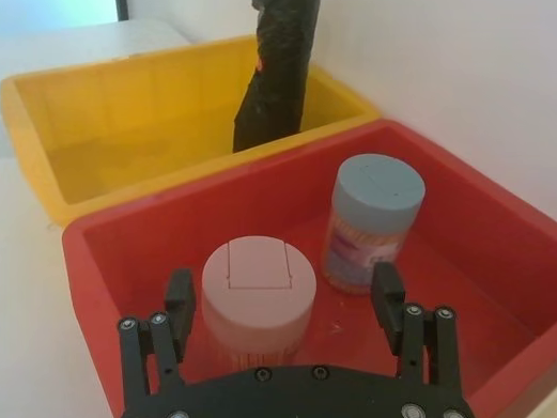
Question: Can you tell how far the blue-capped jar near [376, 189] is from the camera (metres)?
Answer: It's about 0.229 metres away.

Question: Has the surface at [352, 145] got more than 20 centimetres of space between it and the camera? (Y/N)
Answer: Y

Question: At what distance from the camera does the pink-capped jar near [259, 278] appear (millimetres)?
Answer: About 178 millimetres from the camera.

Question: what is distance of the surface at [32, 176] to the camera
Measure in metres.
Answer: The surface at [32, 176] sits about 0.237 metres away.

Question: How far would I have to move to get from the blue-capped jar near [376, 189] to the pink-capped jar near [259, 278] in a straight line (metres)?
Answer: ~0.089 metres

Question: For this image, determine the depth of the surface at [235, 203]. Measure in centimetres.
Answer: Maybe 25.9 centimetres.

